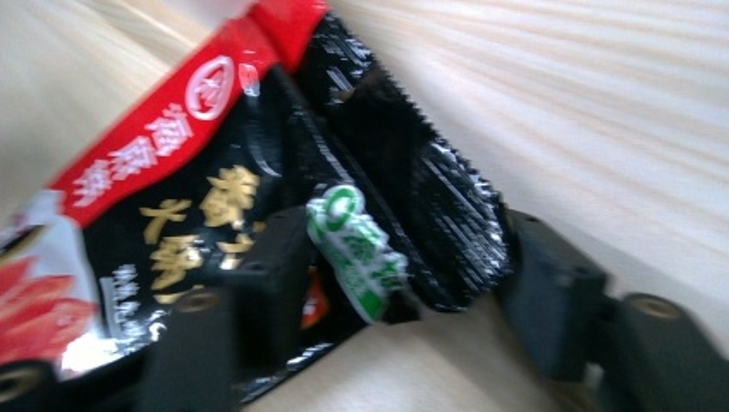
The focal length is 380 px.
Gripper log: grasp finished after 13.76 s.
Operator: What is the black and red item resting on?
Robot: It is resting on a light surface with a wood-grain look.
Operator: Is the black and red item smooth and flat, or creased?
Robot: Creased and crumpled
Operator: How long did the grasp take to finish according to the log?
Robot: The grasp took 13.76 s to finish.
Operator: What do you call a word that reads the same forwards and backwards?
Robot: It is called a palindrome.
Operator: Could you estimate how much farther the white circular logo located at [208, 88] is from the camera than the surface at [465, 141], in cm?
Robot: Seen from the camera, the white circular logo located at [208, 88] lies further off than the surface at [465, 141] by about 2.1 centimetres.
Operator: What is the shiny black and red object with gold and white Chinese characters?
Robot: It is a plastic packet with printed labelling.
